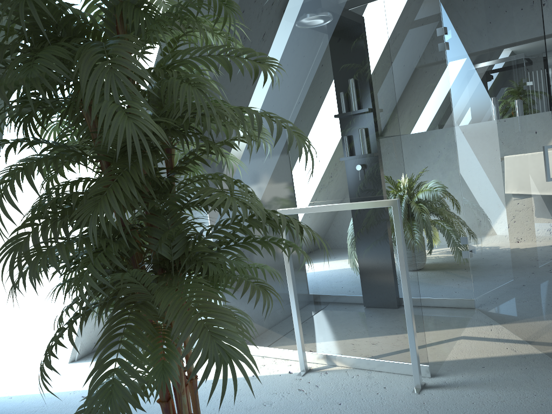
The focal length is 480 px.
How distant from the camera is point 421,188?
314 centimetres

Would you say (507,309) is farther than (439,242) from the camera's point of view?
No

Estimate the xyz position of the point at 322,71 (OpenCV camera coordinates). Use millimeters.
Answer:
(225, -652, 2307)

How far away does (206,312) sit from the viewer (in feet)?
3.46

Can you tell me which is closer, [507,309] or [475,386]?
[475,386]

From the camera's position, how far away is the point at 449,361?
2365mm

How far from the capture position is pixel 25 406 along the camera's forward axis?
8.42ft

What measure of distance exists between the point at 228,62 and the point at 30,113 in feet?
1.90

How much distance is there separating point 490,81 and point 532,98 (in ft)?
1.27

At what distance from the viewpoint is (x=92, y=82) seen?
39.7 inches

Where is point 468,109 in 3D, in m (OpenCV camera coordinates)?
(1.10, -0.56, 2.73)

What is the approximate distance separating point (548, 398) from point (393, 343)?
66 centimetres

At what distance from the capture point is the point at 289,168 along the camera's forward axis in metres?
2.49

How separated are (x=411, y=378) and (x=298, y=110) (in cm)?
141

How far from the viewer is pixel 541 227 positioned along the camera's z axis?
85.3 inches

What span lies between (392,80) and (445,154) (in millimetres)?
1076

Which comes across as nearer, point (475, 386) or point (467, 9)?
point (475, 386)

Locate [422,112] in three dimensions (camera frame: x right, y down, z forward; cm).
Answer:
(94, -61, 306)

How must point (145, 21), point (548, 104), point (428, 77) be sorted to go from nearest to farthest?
point (145, 21) → point (548, 104) → point (428, 77)

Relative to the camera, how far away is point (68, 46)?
1.13 metres

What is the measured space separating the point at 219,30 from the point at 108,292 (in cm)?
86

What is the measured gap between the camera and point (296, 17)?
2.34 metres

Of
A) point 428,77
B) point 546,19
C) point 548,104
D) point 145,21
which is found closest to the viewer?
point 145,21
